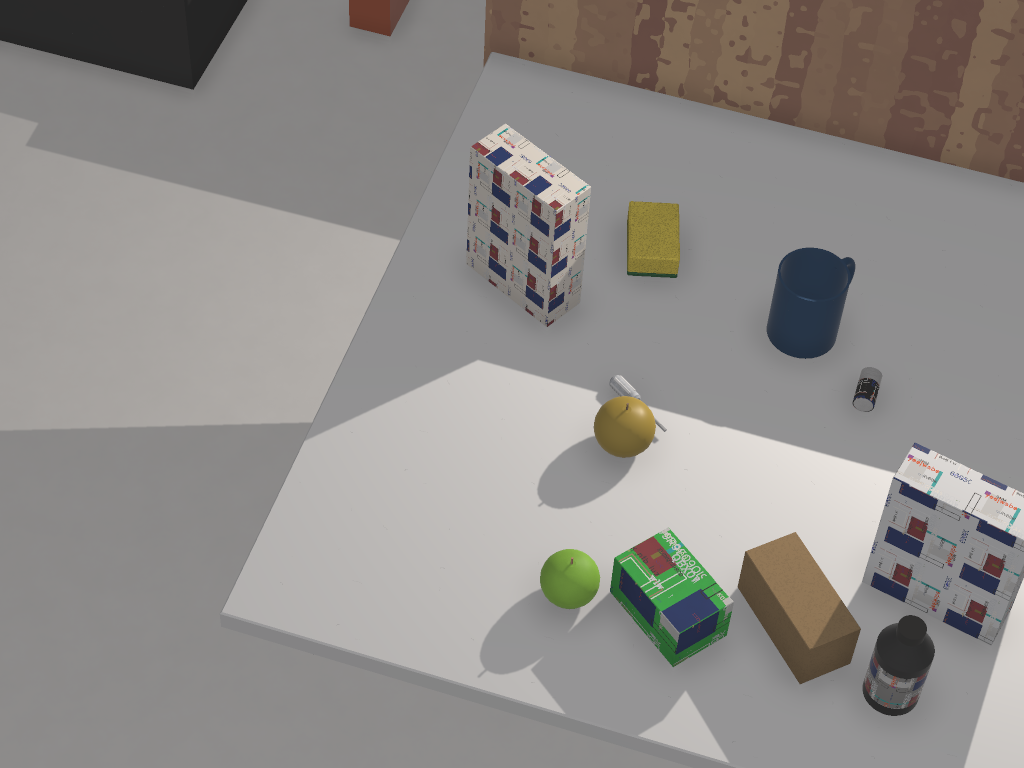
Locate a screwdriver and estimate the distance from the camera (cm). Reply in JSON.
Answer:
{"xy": [627, 391], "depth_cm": 253.8}

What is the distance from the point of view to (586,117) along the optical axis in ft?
9.360

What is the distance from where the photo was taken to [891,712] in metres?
2.289

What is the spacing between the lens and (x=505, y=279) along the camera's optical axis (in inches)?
103.48

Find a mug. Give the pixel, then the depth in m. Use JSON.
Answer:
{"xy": [808, 302], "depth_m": 2.525}

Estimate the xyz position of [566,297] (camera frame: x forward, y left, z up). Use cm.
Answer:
(260.9, -6.6, 10.5)

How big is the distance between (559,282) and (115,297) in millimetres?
1382

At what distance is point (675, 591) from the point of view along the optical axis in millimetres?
2302

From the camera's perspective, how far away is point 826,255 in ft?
8.451

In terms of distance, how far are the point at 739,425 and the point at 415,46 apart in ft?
6.022

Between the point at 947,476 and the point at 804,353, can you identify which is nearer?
the point at 947,476

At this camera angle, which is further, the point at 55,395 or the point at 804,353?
the point at 55,395

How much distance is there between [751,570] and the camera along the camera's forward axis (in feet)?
7.665

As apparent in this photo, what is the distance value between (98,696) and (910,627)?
1.470 m

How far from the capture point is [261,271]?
378.4cm

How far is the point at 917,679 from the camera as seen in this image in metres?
2.241

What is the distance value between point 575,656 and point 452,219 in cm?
66.1

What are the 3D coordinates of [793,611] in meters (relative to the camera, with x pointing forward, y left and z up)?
(2.288, -0.301, -0.243)

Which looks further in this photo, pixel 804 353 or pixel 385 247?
pixel 385 247
